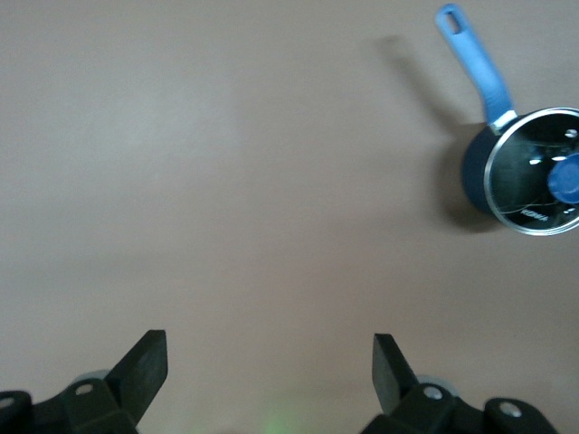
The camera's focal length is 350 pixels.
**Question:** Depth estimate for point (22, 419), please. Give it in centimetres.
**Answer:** 9.5cm.

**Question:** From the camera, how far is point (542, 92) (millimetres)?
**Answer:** 527mm.

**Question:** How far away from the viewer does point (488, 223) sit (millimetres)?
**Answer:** Estimated at 573mm.

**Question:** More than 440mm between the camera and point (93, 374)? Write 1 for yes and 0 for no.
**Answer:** 1

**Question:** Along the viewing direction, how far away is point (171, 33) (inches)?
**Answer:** 20.3in, roughly.

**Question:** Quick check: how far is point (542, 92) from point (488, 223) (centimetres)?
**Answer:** Close to 21.3cm.

